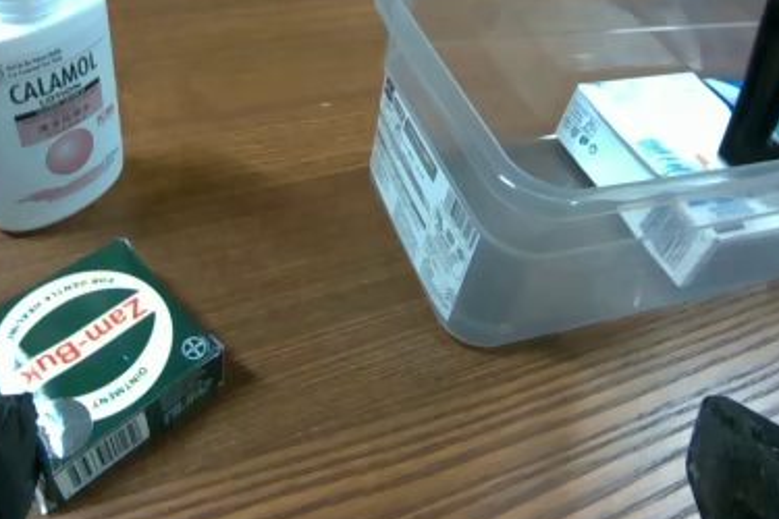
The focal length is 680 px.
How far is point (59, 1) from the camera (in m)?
0.223
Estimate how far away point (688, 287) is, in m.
0.291
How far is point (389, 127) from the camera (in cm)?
28.8
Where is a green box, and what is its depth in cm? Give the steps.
Pixel: (92, 343)
Edges: (48, 279), (140, 442)
Size in the image = √((140 − 48)² + (442 − 279)²) = 187 px
True size ≈ 6.3 cm
Depth = focal length × true size ÷ size in the image = 680 × 6.3 ÷ 187 = 22.9 cm
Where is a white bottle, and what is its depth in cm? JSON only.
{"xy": [19, 52], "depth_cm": 21.8}
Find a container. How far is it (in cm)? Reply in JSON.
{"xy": [536, 264], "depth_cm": 22.4}
